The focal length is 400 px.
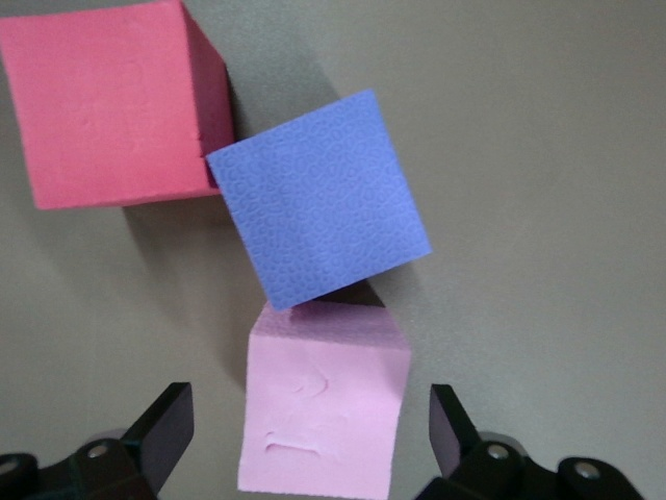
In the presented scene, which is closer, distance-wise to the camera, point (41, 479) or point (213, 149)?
point (41, 479)

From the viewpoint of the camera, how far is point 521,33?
191 millimetres

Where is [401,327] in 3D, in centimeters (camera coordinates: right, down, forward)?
(3.3, 3.8, 20.8)

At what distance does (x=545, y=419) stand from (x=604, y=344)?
0.167 feet

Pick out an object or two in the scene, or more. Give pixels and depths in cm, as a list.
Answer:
- purple block (317, 215): 14.0 cm
- red block (109, 99): 13.2 cm
- pink block (324, 407): 15.0 cm

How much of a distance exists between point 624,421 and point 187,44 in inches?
10.88

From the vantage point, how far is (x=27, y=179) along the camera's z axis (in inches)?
7.60

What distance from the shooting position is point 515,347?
0.694 ft

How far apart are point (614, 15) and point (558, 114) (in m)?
0.051

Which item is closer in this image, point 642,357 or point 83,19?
point 83,19

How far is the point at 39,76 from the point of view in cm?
13.0

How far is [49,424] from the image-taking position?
209 millimetres

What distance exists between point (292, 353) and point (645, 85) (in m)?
0.211

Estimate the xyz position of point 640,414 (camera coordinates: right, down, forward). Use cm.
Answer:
(16.6, 8.7, 21.9)

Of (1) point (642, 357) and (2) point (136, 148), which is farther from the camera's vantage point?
(1) point (642, 357)

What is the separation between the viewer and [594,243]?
20.5 centimetres

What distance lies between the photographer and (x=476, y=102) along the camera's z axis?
0.639ft

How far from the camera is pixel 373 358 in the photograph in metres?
0.148
